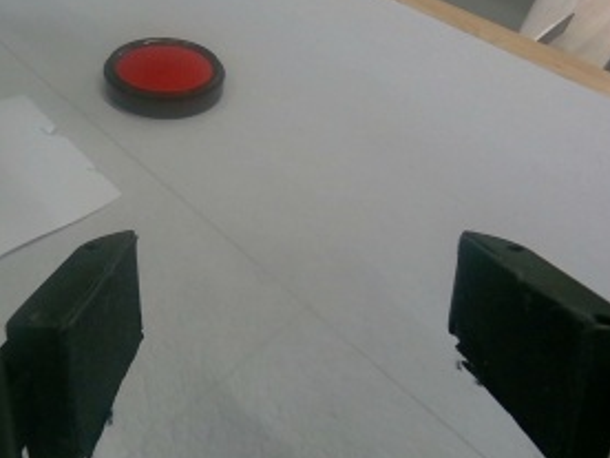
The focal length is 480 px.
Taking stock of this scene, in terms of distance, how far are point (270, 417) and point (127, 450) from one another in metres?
0.047

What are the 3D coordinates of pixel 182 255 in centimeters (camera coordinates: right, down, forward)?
(-5.2, 1.1, 19.7)

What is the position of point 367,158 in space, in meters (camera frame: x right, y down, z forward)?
(0.033, -0.038, 0.265)

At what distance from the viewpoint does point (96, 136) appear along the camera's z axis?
239 millimetres

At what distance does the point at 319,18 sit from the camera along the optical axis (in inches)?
14.79

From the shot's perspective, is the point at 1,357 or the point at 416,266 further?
the point at 416,266

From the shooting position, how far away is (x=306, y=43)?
344 mm

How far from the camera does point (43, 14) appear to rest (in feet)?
1.030

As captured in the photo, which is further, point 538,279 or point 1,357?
point 538,279

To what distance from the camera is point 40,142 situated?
0.748 feet

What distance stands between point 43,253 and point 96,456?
0.086m

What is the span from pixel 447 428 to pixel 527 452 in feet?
0.088

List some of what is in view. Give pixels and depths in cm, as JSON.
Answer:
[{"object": "disc", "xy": [162, 76], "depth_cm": 26.5}]

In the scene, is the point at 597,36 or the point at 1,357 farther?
the point at 597,36

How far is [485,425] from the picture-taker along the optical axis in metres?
0.171

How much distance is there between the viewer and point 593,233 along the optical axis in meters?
0.254

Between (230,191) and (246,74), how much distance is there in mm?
110

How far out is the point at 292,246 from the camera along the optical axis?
21.2cm
